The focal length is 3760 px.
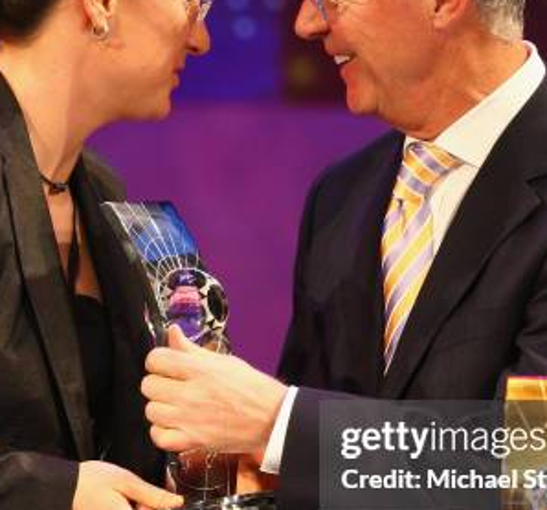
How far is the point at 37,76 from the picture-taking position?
16.0 ft

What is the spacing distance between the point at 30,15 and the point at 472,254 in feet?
2.28

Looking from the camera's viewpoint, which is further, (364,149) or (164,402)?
(364,149)

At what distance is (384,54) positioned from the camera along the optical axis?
5067 millimetres

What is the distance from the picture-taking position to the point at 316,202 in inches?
216

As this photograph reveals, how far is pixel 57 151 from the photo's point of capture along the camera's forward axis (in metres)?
4.93

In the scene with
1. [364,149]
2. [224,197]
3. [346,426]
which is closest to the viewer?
[346,426]

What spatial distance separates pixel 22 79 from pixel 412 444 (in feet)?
2.78

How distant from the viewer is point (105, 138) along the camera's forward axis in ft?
29.4

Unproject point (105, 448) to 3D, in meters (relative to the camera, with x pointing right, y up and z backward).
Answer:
(-0.21, -0.25, -4.80)

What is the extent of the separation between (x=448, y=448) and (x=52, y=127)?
840 mm

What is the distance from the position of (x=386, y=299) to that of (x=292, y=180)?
408 centimetres

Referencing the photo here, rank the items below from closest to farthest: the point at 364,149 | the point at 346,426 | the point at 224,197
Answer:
the point at 346,426 < the point at 364,149 < the point at 224,197

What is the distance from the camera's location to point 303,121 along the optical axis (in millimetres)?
8957

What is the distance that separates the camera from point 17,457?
4370mm

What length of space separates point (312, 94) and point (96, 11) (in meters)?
4.14

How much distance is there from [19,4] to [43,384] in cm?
60

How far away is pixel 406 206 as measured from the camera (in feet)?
16.5

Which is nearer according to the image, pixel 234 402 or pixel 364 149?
pixel 234 402

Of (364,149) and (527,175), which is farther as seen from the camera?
(364,149)

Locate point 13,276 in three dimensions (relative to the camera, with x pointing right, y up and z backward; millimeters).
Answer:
(-311, -25, -4500)

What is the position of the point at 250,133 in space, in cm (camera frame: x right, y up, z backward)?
(-5, 29, -895)

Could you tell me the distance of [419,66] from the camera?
5.04 metres
